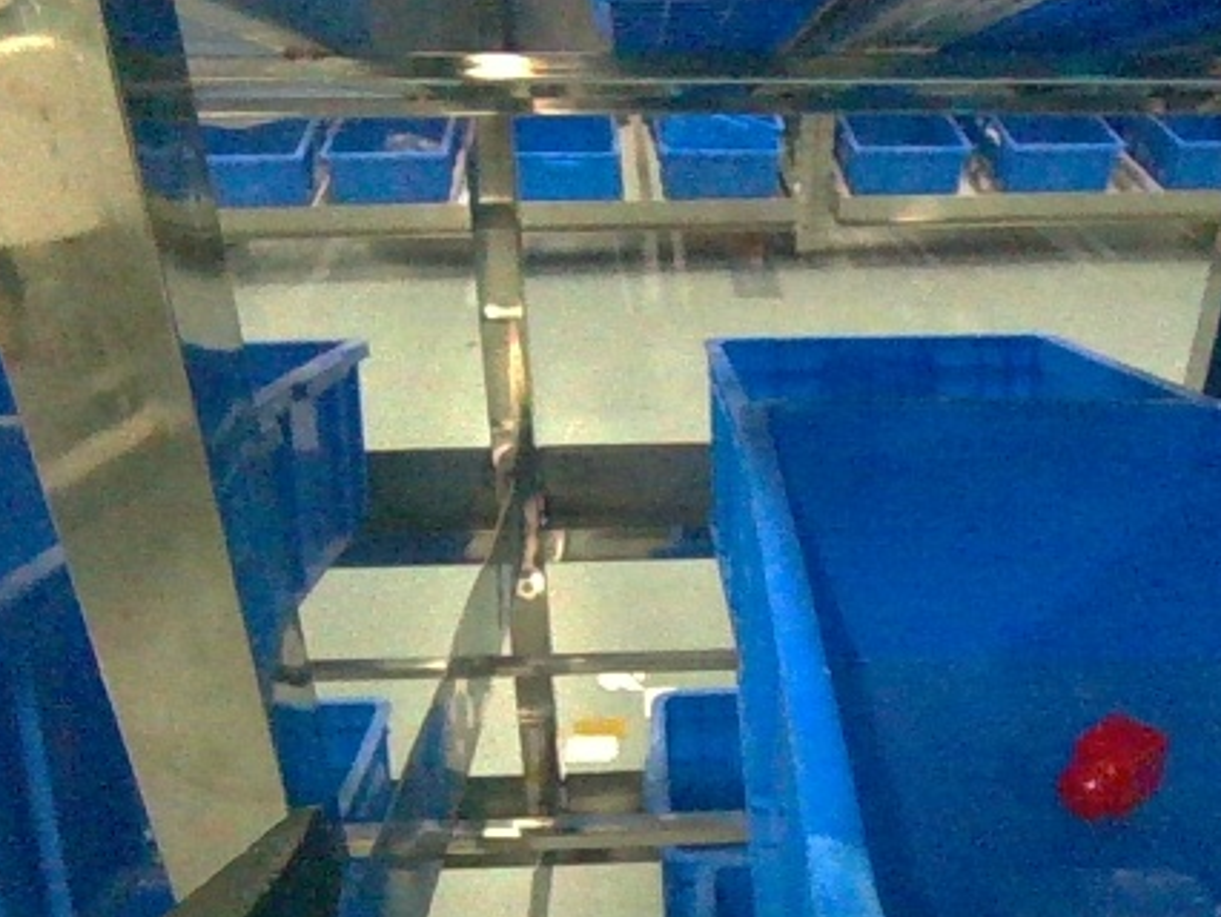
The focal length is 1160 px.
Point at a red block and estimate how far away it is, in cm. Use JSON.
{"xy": [1110, 778], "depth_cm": 55.6}
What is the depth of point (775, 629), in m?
0.380
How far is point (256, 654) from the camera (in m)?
0.280
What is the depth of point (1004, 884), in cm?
52.5
